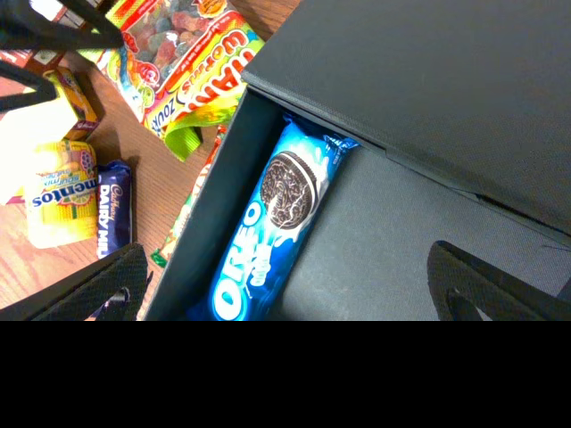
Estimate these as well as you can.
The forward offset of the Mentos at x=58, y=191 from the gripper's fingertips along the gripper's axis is 145 millimetres.
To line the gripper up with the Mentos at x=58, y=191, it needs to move 199 millimetres left.
